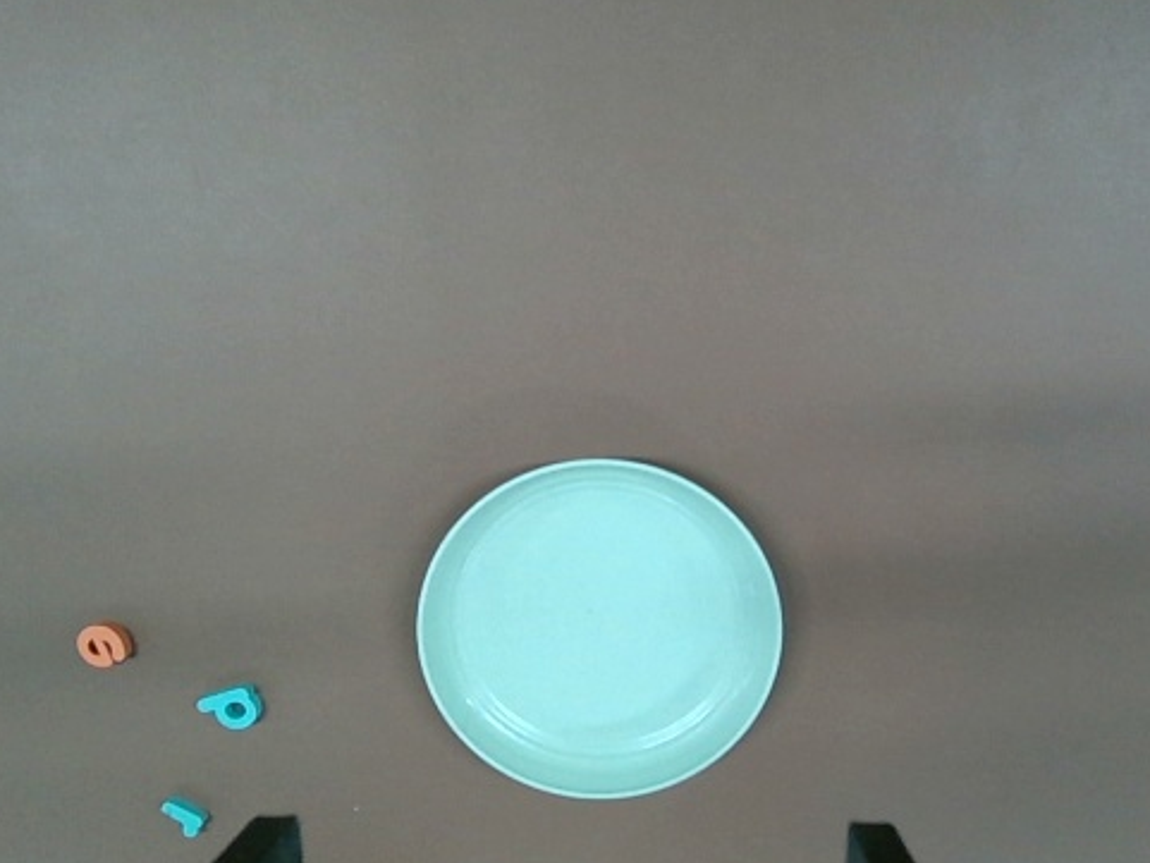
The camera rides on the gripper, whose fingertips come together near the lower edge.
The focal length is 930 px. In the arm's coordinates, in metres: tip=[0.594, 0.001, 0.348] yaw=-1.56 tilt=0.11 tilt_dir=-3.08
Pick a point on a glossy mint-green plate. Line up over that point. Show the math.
Glossy mint-green plate: at (598, 627)
Where the gripper would land: (613, 474)
Gap right in the picture ≈ -0.010 m
Gap up in the picture ≈ -0.091 m
Picture right, in the arm's axes = (cos(yaw), sin(yaw)) = (cos(-1.56), sin(-1.56)) = (0.011, -1.000)
Picture up, in the arm's axes = (-sin(yaw), cos(yaw)) = (1.000, 0.011)
Move = gap right × picture right + gap up × picture up = -0.010 × (0.011, -1.000) + (-0.091) × (1.000, 0.011) = (-0.091, 0.009) m
Target = tip + move = (0.594, 0.001) + (-0.091, 0.009) = (0.503, 0.010) m
Distance to move = √((-0.091)² + 0.009²) = 0.091 m
Lined up before moving (within 0.02 m)? 0.091 ≥ 0.02, so no
